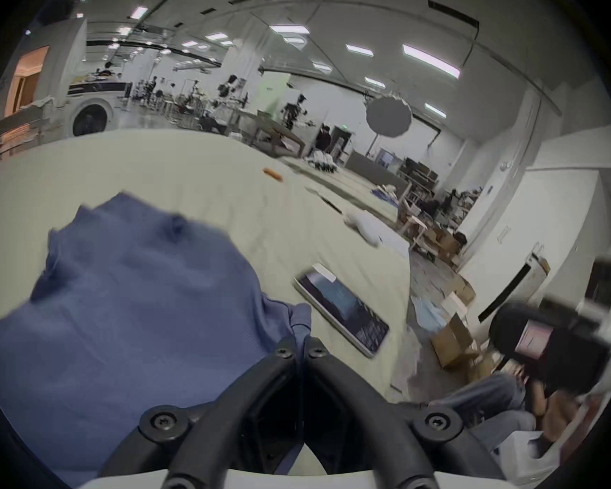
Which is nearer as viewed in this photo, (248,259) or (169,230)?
(169,230)

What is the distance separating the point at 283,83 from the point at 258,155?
5.05 m

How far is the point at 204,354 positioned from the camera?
11.8cm

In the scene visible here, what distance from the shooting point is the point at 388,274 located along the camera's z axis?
1.375ft

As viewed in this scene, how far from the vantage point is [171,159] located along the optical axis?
0.42 meters

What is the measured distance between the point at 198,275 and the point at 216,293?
0.03m

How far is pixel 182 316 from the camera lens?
13.9 centimetres

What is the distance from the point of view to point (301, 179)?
761 mm

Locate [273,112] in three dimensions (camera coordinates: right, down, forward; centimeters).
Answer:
(-82.2, -346.8, 443.6)

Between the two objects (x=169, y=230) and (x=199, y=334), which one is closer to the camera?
(x=199, y=334)

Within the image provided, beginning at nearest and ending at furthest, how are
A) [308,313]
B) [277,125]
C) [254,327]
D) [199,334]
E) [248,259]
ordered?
[199,334] → [254,327] → [308,313] → [248,259] → [277,125]

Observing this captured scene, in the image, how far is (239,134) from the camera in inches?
156.23

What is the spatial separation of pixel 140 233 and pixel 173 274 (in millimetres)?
81

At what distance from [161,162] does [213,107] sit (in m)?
4.98

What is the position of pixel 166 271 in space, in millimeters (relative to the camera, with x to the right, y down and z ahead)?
(-147, 27, 177)

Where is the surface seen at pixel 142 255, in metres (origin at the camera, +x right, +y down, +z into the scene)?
(-0.182, 0.010, 0.172)

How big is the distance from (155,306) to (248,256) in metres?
0.14

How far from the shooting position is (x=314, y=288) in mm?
263

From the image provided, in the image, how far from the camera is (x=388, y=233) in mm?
657

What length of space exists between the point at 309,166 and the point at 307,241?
5.482 ft

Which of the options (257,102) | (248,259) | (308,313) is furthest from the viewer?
(257,102)

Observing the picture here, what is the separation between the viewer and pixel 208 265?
0.20 m

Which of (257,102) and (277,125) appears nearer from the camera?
(277,125)
